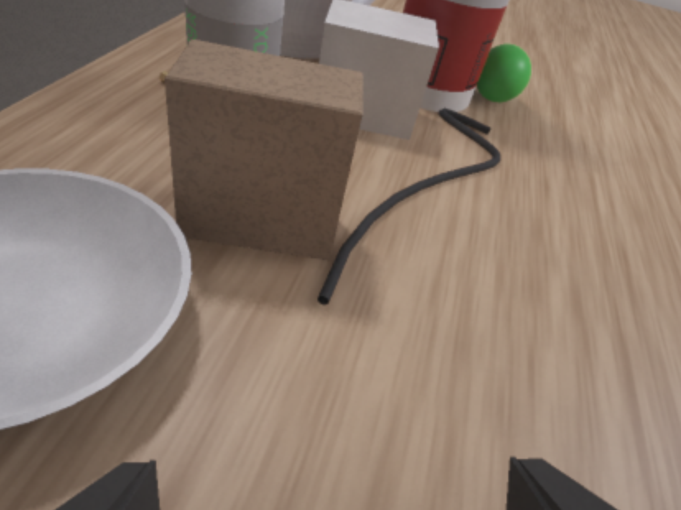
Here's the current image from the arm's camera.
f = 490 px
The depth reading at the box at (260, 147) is 7.1in.
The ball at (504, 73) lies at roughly 13.9in from the camera.
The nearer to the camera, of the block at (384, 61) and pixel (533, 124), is the block at (384, 61).
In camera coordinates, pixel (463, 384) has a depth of 7.2in.
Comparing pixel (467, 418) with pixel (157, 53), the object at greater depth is pixel (157, 53).
